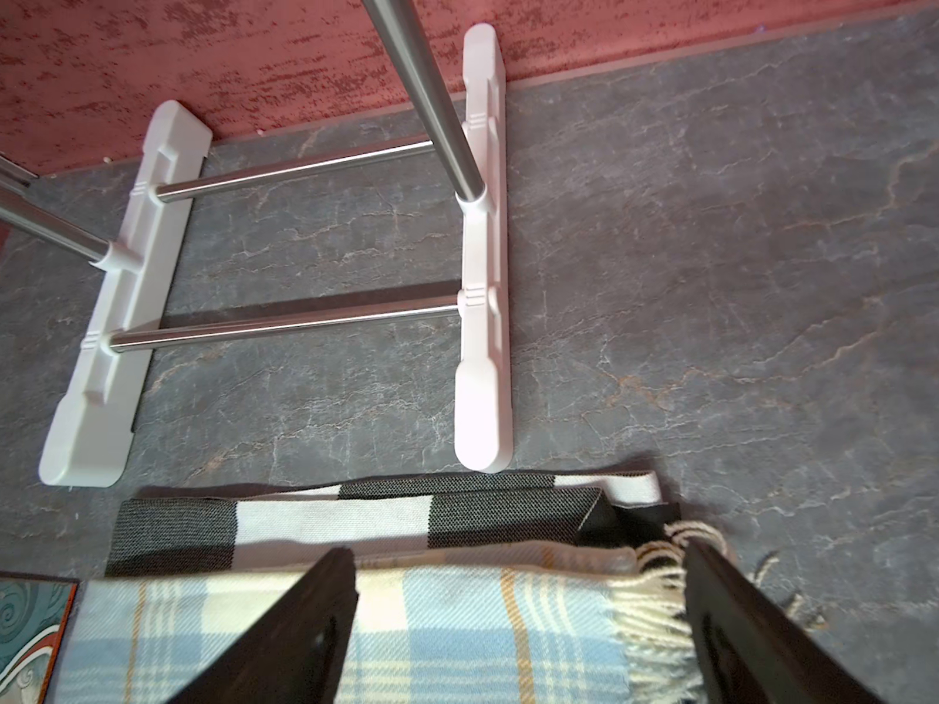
Operator: distance from camera to the black-and-white checked cloth at (494, 512)? Measure in millimetres. Answer in a sentence.
Robot: The depth is 283 mm.
Operator: Which side would I find the black-and-white checked cloth at (494, 512) on relative to my fingers, left or right? Tell me briefly.
Robot: Easy: left.
